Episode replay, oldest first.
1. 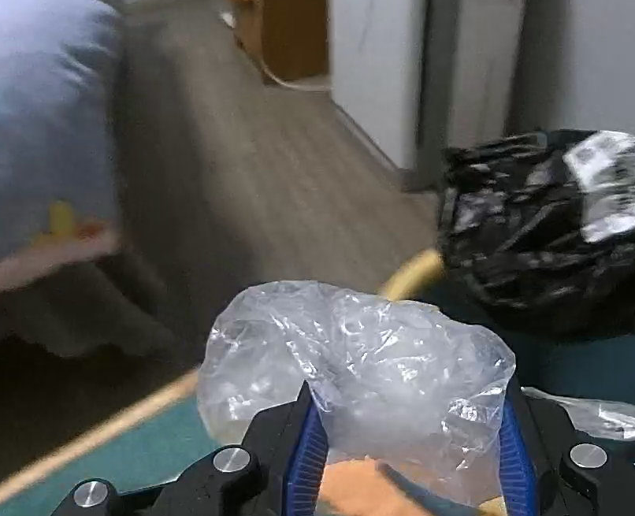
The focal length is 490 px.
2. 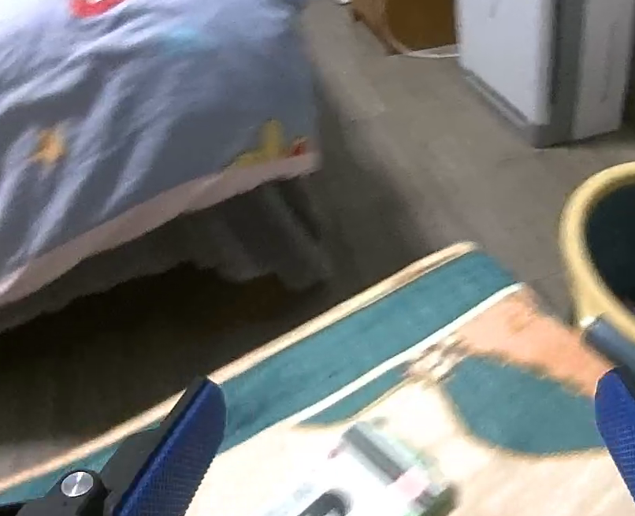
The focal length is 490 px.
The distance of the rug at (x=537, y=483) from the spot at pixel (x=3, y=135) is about 581 mm.
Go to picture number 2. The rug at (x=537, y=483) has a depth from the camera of 251 mm.
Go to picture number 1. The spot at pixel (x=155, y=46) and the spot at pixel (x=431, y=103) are 1475 mm apart.
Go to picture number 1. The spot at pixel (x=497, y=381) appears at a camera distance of 116 mm.
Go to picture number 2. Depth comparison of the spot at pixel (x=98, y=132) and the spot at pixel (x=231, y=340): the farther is the spot at pixel (x=231, y=340).
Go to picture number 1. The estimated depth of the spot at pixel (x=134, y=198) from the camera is 967 mm.
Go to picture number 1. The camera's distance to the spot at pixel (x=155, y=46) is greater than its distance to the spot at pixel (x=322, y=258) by 1021 mm.
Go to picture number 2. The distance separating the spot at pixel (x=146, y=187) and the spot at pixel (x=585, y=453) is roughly 427 mm.
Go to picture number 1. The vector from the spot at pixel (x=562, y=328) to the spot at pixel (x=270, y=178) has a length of 846 mm.
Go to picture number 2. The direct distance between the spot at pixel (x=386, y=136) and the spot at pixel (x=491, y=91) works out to 270 mm.
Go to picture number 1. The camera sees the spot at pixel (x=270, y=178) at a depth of 978 mm.
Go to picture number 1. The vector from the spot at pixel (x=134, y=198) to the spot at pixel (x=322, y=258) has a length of 453 mm.
